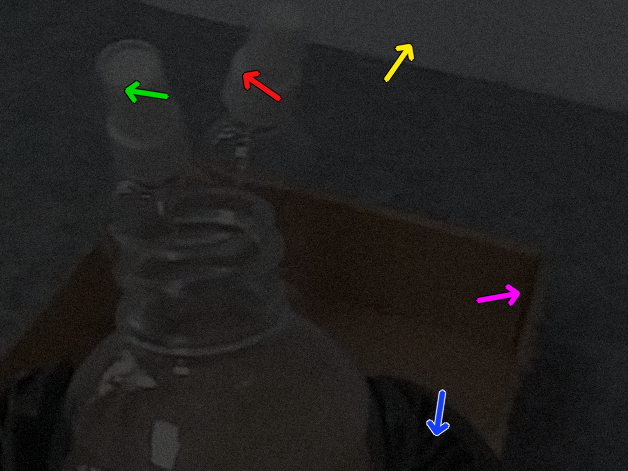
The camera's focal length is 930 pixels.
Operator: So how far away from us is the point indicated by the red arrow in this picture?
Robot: 29 cm
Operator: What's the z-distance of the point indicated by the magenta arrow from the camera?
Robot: 34 cm
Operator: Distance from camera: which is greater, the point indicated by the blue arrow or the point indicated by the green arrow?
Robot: The point indicated by the green arrow
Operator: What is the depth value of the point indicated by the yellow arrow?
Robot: 51 cm
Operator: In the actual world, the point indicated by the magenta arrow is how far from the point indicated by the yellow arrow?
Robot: 21 cm
